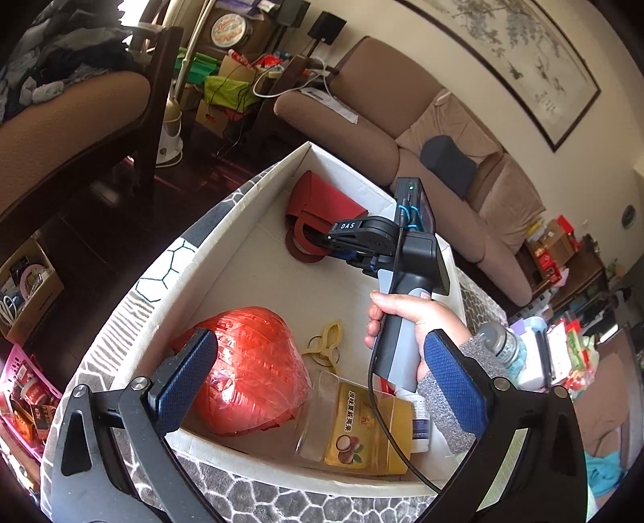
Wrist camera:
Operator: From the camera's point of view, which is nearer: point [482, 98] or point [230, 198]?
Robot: Comparing how far point [482, 98] and point [230, 198] are from the camera, the nearer is point [230, 198].
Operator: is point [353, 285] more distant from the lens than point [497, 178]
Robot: No.
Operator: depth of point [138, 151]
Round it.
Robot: The camera's distance to point [138, 151] comes out to 59cm.
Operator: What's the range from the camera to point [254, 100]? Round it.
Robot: In camera coordinates, point [254, 100] has a depth of 100cm.
